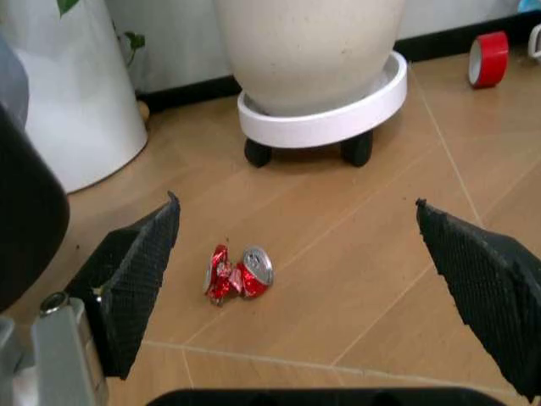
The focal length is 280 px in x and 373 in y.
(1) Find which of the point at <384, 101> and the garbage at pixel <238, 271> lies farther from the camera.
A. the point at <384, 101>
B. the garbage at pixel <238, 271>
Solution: A
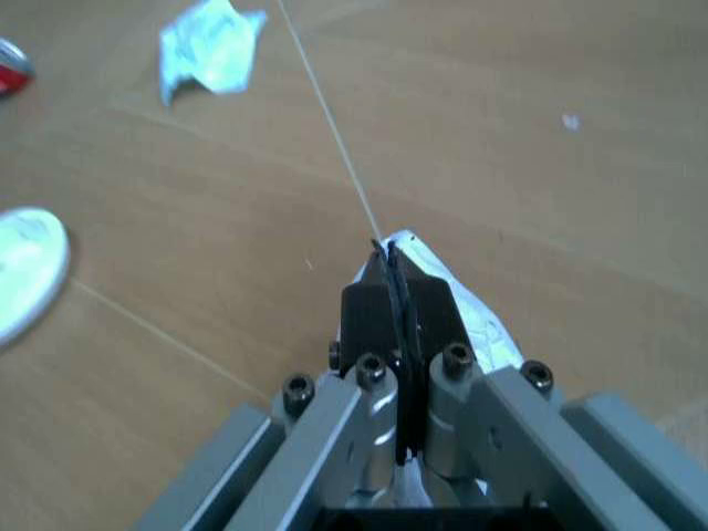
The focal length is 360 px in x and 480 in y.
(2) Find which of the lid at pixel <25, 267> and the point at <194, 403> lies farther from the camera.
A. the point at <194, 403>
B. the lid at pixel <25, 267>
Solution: B
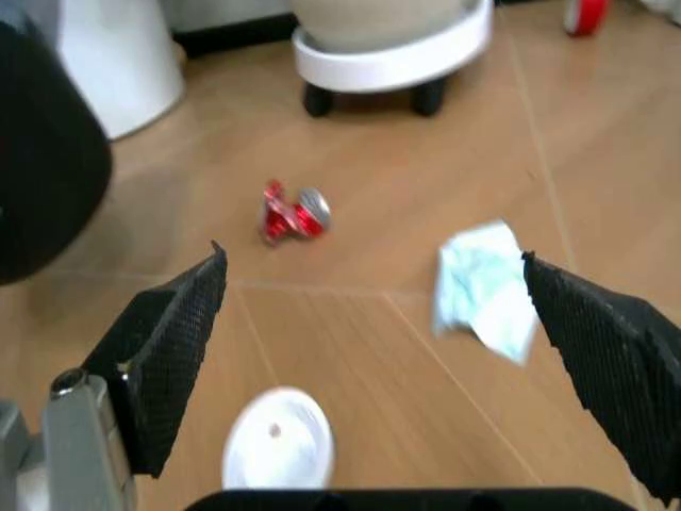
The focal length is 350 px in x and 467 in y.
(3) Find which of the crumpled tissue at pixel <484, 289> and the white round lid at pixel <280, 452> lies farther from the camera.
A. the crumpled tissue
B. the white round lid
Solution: A
